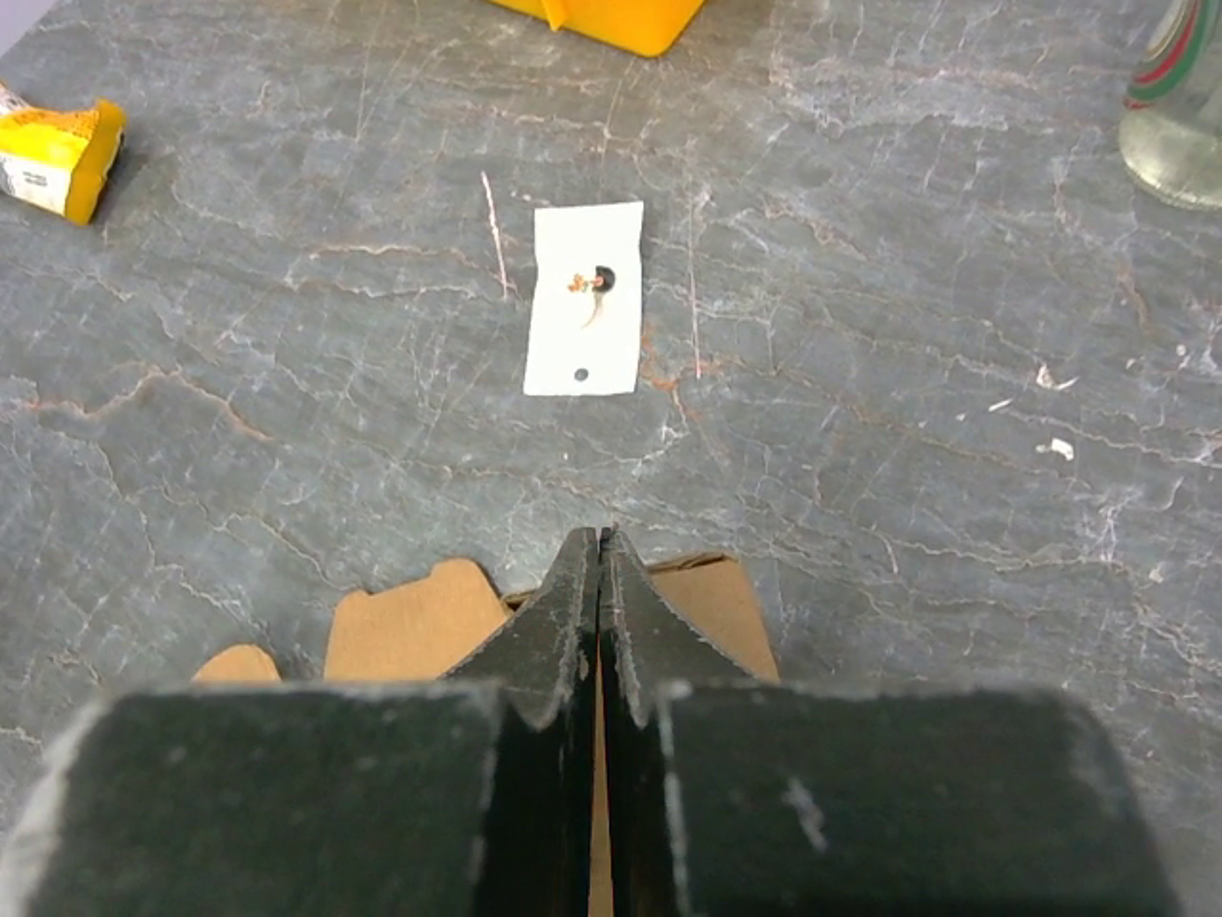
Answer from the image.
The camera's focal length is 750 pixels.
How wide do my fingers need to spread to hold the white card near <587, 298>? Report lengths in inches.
1.7 inches

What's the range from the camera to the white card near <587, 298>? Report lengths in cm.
29.5 centimetres

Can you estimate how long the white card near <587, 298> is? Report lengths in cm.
7.7 centimetres

